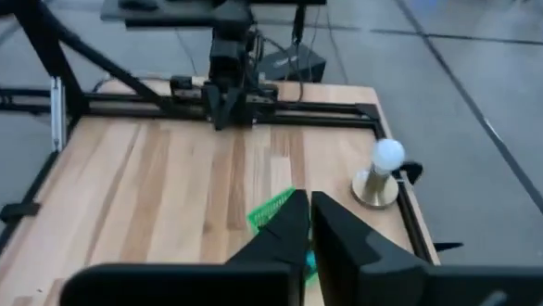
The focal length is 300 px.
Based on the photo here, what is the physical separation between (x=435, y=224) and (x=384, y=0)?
2.874 metres

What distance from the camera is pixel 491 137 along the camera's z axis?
2.082 m

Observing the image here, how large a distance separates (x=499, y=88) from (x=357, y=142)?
2.508 metres

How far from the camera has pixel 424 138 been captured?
2.017 metres

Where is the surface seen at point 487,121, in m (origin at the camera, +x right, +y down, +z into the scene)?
(1.620, -0.239, 2.187)

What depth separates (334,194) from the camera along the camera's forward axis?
25.01 inches

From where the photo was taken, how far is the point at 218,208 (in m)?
0.592

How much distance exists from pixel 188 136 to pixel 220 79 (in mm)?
236

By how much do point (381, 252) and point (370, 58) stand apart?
2.788 metres

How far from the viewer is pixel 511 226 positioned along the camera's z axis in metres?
1.622

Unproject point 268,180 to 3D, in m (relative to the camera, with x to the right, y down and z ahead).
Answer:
(-0.007, 0.058, 0.644)

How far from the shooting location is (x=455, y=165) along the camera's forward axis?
1883 mm

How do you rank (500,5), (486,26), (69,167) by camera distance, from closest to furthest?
1. (69,167)
2. (486,26)
3. (500,5)

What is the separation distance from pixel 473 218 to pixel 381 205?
139.6 cm

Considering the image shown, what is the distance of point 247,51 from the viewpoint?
1.824ft

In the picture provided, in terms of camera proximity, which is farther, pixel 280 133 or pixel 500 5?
pixel 500 5

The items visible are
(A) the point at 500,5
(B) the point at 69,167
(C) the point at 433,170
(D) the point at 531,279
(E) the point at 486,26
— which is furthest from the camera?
(A) the point at 500,5

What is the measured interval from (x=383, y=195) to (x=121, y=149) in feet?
1.866

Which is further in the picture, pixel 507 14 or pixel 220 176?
pixel 507 14

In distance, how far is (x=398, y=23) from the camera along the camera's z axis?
308.0 cm

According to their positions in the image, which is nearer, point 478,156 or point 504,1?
point 478,156

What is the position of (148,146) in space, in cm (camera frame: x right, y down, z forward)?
(-27.4, -1.6, 67.8)

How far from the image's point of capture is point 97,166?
2.072 feet
